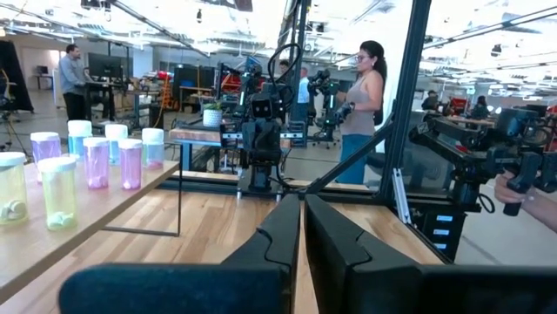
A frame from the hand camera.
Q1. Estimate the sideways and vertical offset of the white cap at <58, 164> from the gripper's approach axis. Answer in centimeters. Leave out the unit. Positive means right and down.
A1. [-20.2, 3.1]

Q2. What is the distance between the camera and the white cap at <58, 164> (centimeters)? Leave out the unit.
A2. 24.0

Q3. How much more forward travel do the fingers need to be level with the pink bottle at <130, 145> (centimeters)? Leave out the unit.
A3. 22.8

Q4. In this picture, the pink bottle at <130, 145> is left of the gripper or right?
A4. left

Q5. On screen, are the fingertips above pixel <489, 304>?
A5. yes

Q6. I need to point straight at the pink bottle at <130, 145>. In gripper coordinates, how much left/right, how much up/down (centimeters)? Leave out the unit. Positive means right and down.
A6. [-19.2, 4.5]

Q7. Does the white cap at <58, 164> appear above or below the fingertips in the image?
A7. above

